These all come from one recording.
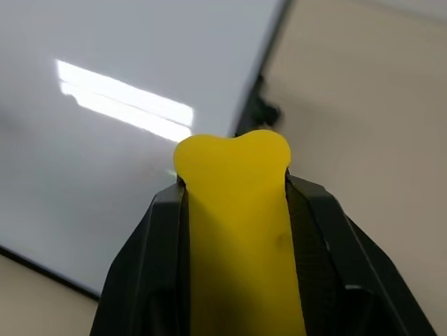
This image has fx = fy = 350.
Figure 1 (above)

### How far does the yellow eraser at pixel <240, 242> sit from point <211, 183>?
17 millimeters

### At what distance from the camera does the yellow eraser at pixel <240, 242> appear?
91 millimeters

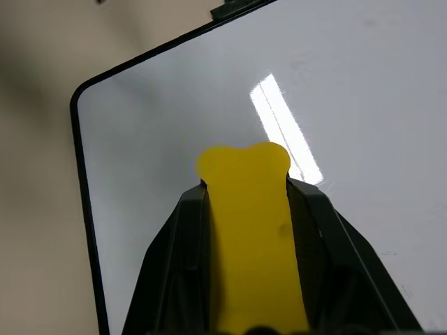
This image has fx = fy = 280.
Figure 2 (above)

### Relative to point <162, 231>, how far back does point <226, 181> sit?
24 millimeters

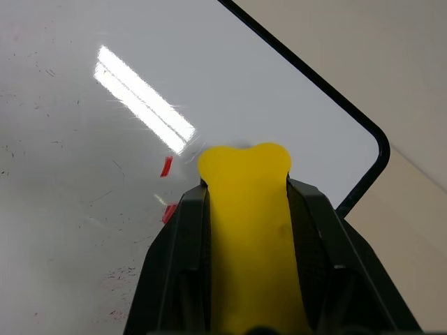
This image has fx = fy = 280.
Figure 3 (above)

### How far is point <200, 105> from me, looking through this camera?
124 millimeters

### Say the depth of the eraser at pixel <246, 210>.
93 millimeters

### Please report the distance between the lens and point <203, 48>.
129 millimeters

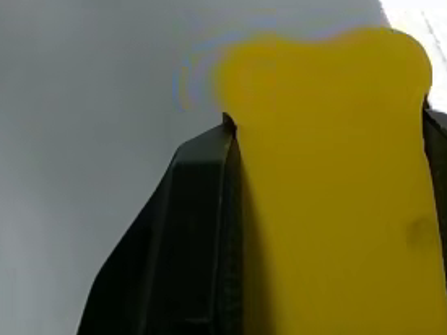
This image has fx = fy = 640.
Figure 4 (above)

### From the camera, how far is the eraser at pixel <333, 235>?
89 millimeters

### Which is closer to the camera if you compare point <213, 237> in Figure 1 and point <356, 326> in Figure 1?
point <356, 326> in Figure 1

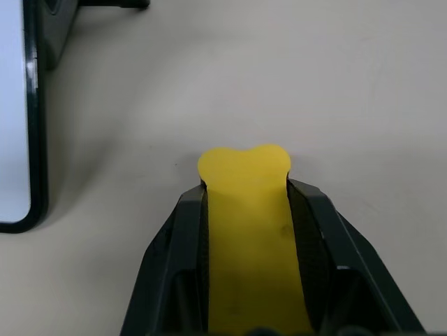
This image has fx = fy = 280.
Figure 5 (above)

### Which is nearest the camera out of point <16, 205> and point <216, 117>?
point <16, 205>

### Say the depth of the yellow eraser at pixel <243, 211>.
92 millimeters

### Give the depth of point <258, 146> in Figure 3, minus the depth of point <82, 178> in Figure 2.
-37 millimeters

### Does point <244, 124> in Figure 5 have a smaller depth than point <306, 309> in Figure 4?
no

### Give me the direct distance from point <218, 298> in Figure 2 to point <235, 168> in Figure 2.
42 millimeters

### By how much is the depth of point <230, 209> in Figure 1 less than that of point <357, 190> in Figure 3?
23 millimeters

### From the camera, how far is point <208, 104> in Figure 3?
124 millimeters

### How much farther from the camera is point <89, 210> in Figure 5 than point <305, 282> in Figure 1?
21 millimeters

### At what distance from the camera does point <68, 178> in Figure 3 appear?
114 millimeters

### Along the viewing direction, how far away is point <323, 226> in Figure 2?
68 millimeters

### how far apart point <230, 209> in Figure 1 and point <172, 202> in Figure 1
19 millimeters

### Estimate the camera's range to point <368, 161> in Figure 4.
92 millimeters

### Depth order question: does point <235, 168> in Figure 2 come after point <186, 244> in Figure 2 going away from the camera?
yes

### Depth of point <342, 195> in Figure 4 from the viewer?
90 millimeters

